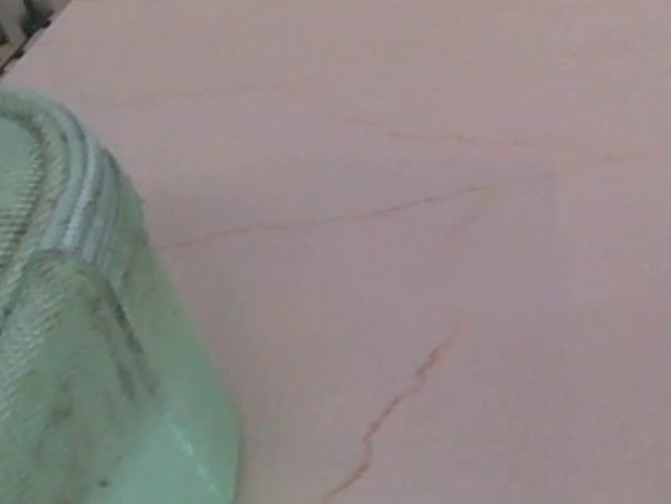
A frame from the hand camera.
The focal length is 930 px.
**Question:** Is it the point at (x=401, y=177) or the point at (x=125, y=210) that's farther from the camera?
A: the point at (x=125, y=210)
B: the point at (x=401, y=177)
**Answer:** B

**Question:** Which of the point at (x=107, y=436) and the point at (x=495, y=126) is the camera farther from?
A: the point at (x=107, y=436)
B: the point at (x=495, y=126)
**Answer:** B

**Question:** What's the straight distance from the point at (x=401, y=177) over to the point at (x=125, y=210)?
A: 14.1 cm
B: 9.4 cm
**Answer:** A

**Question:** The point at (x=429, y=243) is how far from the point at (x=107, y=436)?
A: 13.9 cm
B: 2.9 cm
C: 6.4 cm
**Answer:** A

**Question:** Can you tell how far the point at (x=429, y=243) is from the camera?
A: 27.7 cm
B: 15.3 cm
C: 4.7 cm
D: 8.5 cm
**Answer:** A

